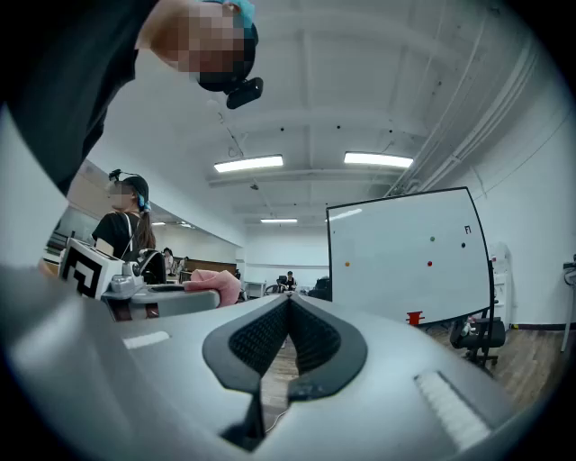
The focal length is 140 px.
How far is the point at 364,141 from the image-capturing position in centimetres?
242.9

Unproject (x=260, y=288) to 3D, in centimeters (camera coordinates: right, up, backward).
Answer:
(-114.0, -235.2, -510.3)

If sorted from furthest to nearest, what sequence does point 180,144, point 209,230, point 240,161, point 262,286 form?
point 262,286 > point 209,230 > point 180,144 > point 240,161

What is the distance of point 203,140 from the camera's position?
236.7 centimetres

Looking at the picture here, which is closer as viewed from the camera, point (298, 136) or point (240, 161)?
point (240, 161)

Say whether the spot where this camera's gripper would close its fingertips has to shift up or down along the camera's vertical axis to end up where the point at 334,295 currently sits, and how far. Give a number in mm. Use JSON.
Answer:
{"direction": "down", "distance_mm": 430}

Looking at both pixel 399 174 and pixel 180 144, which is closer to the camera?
pixel 180 144

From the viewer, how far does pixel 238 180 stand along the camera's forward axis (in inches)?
138.89

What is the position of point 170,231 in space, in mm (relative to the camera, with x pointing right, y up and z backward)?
(-6033, -126, -5647)

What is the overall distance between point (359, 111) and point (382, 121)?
20.26 inches

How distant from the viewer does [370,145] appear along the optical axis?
8.104 feet

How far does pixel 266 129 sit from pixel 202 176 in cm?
233.6

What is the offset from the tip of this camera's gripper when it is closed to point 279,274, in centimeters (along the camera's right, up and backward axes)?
(-38.6, -174.1, -518.5)

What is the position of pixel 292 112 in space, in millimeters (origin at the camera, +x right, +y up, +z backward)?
(50, 2112, -2031)

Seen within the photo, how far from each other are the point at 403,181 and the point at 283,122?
315.6 centimetres

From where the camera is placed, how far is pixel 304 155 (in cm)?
296.1

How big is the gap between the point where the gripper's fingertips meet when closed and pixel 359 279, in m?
0.95

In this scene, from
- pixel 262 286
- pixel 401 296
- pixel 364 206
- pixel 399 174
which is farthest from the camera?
pixel 262 286

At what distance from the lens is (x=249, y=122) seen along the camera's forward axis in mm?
2186

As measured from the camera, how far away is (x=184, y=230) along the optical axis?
19.183 feet

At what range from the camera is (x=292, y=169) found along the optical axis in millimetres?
3404

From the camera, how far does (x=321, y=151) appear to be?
283.3 centimetres

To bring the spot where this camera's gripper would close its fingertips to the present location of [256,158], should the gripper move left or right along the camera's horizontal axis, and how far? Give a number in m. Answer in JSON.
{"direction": "left", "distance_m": 0.530}

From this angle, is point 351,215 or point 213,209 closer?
point 351,215

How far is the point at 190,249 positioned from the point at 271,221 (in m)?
4.31

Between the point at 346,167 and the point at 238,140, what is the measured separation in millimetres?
2659

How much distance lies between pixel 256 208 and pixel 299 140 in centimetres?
307.6
